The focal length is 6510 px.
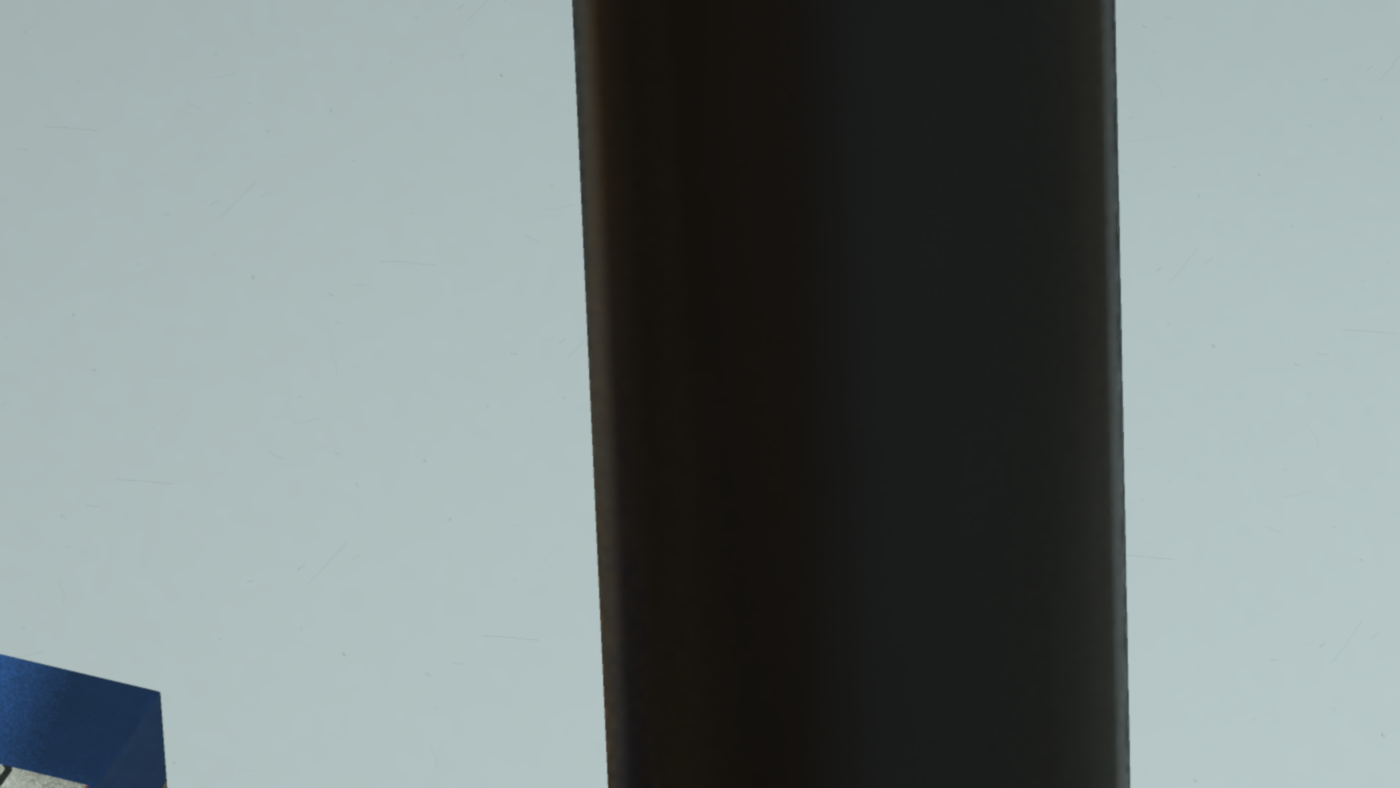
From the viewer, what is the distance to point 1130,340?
2573mm

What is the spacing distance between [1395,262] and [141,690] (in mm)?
1622

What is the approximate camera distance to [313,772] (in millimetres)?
2365

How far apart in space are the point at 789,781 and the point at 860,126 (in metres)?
0.090

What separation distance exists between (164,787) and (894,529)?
235mm

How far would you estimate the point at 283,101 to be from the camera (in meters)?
2.709

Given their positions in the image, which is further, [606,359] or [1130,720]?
[1130,720]

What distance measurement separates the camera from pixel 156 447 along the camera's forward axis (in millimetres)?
2521

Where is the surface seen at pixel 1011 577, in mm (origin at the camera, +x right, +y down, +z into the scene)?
(41, 24, 854)

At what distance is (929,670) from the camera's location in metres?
0.853

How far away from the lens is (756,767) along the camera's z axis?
860 mm

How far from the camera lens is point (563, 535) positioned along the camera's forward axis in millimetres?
2475

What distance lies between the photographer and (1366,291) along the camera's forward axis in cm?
259.8

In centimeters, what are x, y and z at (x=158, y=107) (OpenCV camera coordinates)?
(-22.5, -11.9, 270.6)

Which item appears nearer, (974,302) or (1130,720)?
(974,302)

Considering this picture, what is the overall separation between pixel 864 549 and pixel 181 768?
60.58 inches

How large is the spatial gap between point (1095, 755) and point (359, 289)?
5.713 ft

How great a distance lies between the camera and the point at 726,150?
0.835 metres

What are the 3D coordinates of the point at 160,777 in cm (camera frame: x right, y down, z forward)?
(-8.7, 6.2, 104.6)

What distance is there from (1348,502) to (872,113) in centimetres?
167.7

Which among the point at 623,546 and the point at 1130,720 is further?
the point at 1130,720
